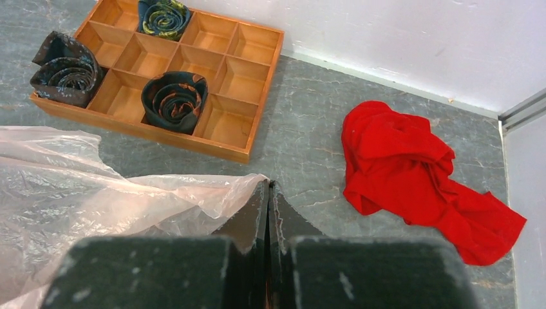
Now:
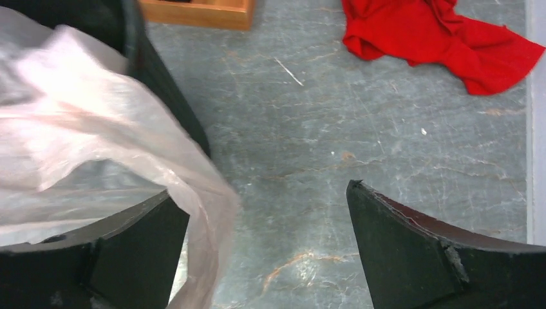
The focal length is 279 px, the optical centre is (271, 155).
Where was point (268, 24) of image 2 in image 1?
[268, 159]
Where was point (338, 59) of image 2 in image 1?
[337, 208]
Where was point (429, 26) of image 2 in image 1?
[426, 191]
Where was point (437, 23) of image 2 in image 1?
[434, 189]
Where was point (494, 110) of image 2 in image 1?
[485, 281]
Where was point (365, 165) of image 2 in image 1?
out of view
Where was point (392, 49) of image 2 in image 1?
[390, 207]
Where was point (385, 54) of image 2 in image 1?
[382, 208]
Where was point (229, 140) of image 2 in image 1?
hidden
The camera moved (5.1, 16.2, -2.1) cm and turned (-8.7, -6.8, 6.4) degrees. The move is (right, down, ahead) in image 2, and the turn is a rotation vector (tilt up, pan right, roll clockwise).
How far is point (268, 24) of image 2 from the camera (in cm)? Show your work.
Match in image 1: (268, 159)
Lens distortion: small
With the camera's turn undone = (268, 159) rotated by (8.7, 6.8, -6.4) degrees = (299, 115)
Parallax in y = 115 - 24 = 91 px
Pixels from centre = 115 - 155 = -40 px
Depth = (focal length * move down - pixels from centre * move ahead) / parallax = (279 * 16.2 - (-40) * (-2.1)) / 91 = (4519.8 - 84) / 91 = 4435.8 / 91 = 48.7 cm
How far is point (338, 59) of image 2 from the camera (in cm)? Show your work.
Match in image 1: (337, 208)
Lens distortion: small
With the camera's turn undone = (337, 208) rotated by (8.7, 6.8, -6.4) degrees = (375, 157)
Parallax in y = 157 - 59 = 98 px
Pixels from centre = 157 - 155 = 2 px
Depth = (focal length * move down - pixels from centre * move ahead) / parallax = (279 * 16.2 - 2 * (-2.1)) / 98 = (4519.8 - (-4.2)) / 98 = 4524 / 98 = 46.2 cm
